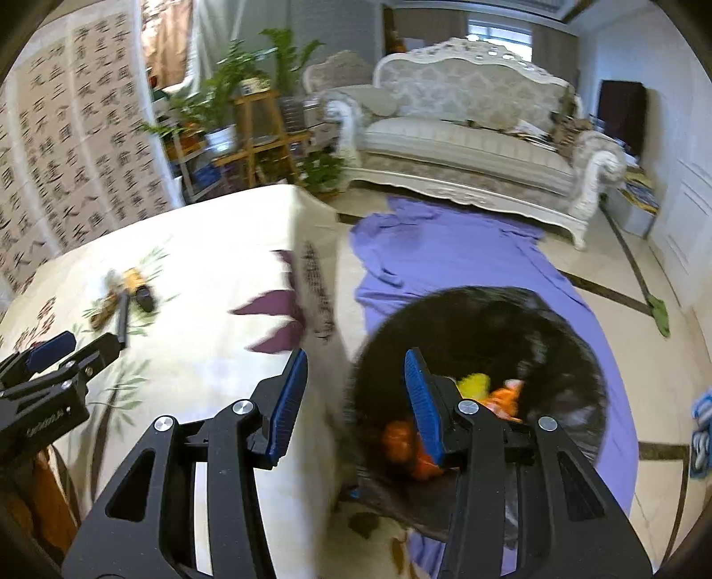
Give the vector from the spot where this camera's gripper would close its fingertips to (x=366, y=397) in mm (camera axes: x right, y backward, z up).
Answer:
(8, -114, -66)

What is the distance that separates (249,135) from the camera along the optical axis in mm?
1105

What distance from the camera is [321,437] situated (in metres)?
0.159

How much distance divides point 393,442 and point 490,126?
1.970m

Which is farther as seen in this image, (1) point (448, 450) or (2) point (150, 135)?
(2) point (150, 135)

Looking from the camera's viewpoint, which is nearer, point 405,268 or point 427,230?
point 405,268

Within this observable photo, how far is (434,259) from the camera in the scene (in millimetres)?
1193

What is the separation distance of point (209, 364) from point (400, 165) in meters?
1.574

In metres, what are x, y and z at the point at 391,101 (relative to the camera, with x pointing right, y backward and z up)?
(0.256, -1.682, 1.376)

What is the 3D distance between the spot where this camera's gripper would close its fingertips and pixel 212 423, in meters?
0.079

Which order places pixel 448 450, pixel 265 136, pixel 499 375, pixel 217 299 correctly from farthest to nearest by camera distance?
pixel 265 136 > pixel 499 375 > pixel 217 299 > pixel 448 450

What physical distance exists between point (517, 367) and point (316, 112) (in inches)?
69.45

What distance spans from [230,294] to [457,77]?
2.142 metres

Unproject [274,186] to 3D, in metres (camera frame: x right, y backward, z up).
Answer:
(-0.125, -0.384, 0.154)

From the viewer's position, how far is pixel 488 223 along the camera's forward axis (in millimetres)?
1394

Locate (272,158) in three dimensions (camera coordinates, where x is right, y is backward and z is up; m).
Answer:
(-0.467, -1.350, 0.712)

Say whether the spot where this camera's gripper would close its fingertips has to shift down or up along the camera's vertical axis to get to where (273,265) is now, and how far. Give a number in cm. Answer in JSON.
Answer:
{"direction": "up", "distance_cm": 5.7}

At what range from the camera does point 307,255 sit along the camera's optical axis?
1.070 feet

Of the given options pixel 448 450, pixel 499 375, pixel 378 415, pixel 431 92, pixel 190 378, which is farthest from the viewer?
pixel 431 92

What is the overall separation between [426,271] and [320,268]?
81.0cm

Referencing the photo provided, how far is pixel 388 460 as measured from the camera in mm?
280

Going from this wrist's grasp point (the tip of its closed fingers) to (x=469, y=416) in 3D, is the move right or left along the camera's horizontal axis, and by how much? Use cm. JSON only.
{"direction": "right", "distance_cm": 3.2}

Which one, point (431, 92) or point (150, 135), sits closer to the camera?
point (150, 135)

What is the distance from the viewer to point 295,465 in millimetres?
121

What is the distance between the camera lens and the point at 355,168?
162.7cm

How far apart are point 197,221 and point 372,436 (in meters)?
0.349

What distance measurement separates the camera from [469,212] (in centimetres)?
148.9
